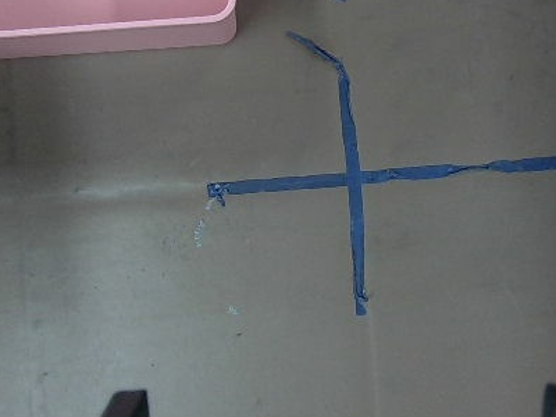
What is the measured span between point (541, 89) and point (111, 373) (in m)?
0.384

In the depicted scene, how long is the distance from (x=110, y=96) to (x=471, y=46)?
0.274 meters

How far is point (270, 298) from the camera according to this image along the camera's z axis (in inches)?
19.12

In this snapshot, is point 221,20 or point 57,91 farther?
point 57,91

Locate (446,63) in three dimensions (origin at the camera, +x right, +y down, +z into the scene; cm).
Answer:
(12.6, -10.9, 47.6)

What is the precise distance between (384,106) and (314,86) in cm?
5.4

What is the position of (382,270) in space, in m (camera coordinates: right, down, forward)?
(0.078, 0.046, 0.482)

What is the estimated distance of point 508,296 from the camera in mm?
480

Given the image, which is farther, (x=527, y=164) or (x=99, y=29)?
(x=527, y=164)

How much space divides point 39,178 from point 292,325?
21.9 centimetres

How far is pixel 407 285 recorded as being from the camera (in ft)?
1.581

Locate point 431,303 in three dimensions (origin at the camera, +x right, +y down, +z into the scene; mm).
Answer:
(114, 70, 482)

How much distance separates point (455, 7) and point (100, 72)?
0.889ft

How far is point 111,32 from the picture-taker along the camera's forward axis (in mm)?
397

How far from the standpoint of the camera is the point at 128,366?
491 mm

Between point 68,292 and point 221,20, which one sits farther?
point 68,292

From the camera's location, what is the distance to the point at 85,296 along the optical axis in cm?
49.1

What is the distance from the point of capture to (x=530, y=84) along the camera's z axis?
47.4 centimetres

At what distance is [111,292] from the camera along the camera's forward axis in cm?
49.0

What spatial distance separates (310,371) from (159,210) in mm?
164

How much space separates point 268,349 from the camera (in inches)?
19.16
